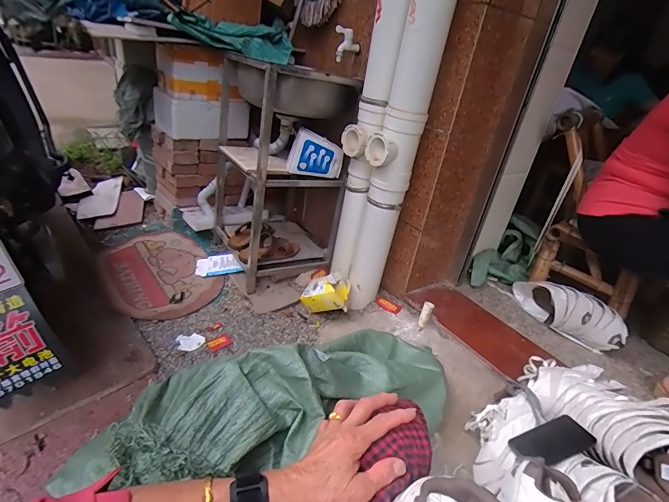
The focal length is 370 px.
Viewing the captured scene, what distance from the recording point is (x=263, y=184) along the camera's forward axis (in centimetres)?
119.2

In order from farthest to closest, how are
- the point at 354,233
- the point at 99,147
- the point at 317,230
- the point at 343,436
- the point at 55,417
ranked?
the point at 99,147 > the point at 317,230 > the point at 354,233 > the point at 55,417 > the point at 343,436

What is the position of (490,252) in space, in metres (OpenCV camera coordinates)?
(0.601, 0.007, 1.444)

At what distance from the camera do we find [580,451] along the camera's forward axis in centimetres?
73.9

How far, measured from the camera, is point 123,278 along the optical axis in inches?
50.13

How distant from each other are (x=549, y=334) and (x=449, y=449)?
56.7 cm

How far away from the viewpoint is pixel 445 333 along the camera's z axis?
115.2 centimetres

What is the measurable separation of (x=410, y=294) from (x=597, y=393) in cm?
58.9

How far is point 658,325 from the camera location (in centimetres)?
120.3

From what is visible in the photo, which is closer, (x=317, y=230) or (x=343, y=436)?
(x=343, y=436)

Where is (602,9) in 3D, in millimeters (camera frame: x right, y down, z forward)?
(1354, -1218, 1894)

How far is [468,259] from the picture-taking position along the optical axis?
135.4 centimetres

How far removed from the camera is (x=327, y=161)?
4.103 feet

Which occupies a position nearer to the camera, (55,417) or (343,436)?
(343,436)

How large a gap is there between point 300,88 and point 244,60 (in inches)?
8.60

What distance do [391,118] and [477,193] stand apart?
41.5 centimetres

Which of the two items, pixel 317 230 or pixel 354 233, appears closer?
pixel 354 233

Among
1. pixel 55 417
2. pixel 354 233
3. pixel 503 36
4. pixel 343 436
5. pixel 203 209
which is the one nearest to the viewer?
pixel 343 436

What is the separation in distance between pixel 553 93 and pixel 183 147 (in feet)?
4.341

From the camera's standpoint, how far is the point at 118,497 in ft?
1.080

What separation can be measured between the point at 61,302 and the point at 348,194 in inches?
34.76

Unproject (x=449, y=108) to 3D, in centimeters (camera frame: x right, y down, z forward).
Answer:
(31.2, -38.5, 101.2)

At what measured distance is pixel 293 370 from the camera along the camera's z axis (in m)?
0.606
